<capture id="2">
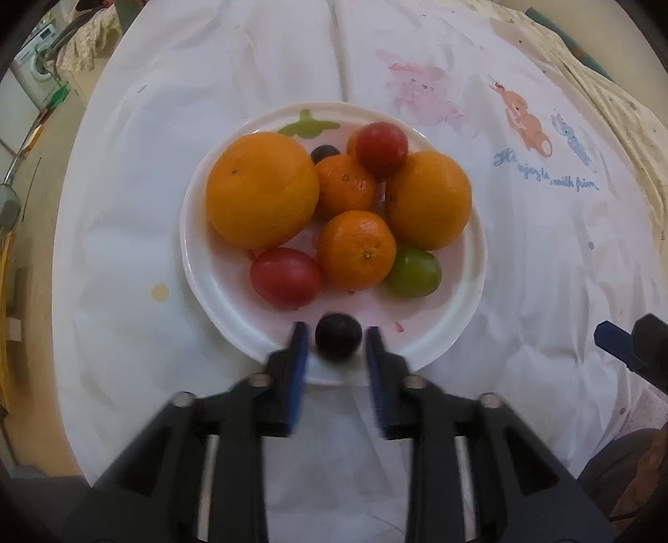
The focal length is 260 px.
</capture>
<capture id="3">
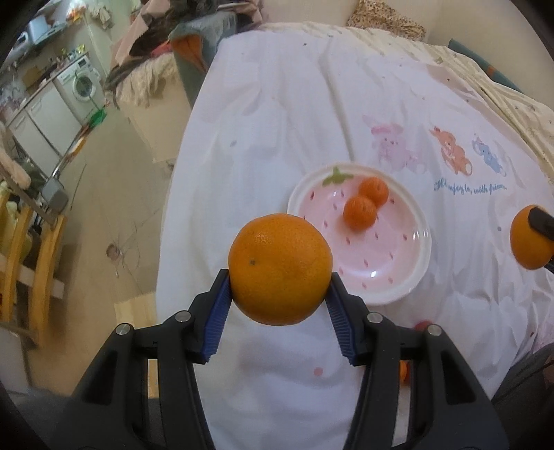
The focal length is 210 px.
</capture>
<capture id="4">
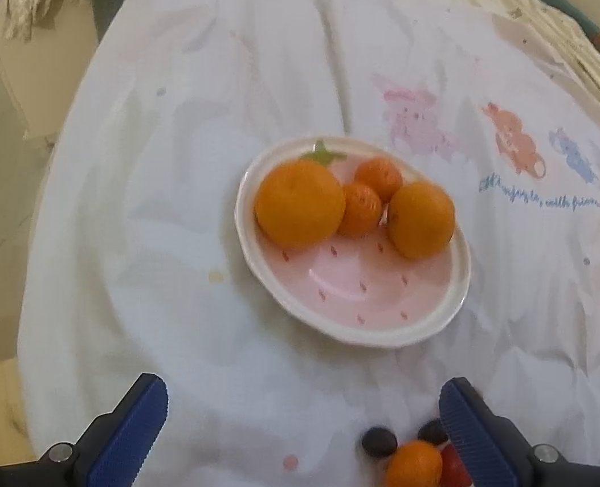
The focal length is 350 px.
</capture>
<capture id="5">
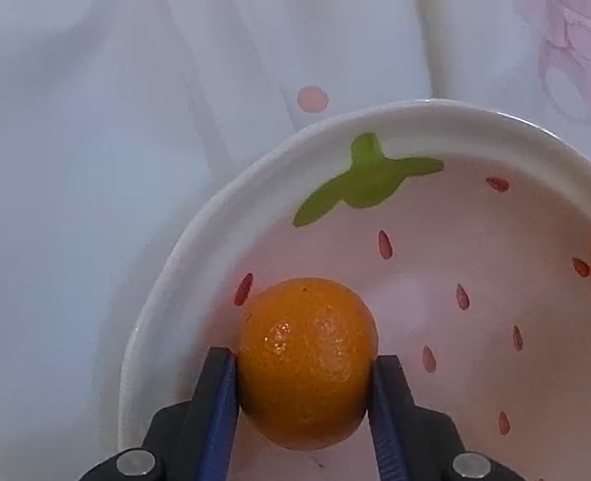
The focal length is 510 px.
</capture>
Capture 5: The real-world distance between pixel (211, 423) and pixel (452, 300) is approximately 102mm.
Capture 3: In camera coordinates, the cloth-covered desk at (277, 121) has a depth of 343mm.
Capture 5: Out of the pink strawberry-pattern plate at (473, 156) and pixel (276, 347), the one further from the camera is the pink strawberry-pattern plate at (473, 156).
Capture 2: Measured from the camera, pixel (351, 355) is 121mm away.
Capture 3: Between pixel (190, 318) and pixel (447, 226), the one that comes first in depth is pixel (190, 318).
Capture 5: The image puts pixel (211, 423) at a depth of 89mm.
